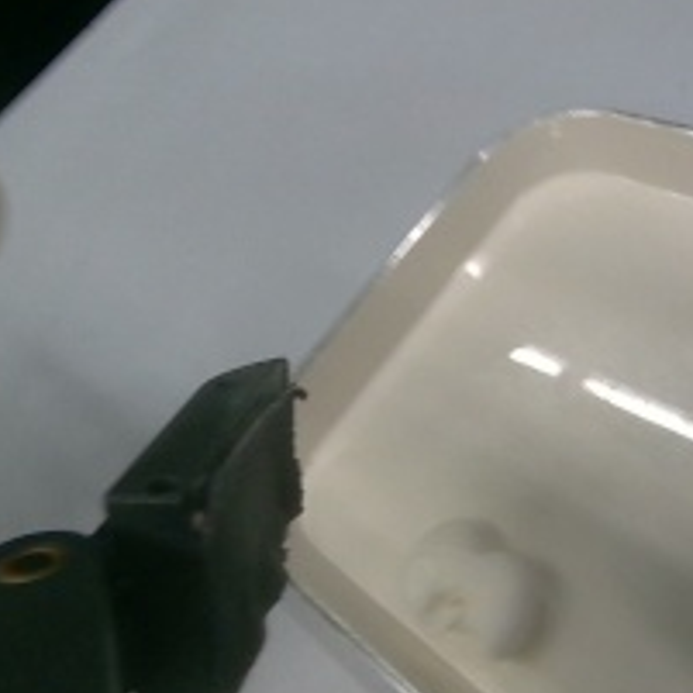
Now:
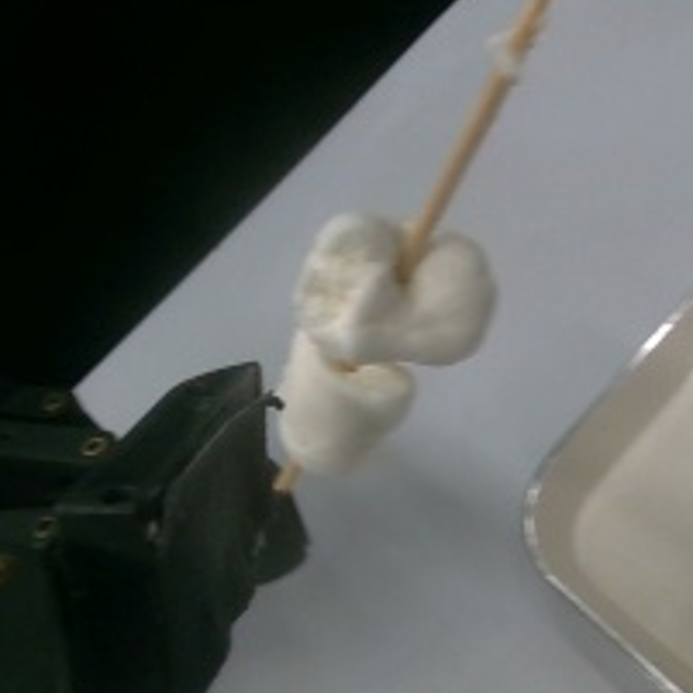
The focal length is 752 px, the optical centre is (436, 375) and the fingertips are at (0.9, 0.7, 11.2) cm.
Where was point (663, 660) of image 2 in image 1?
[387, 638]
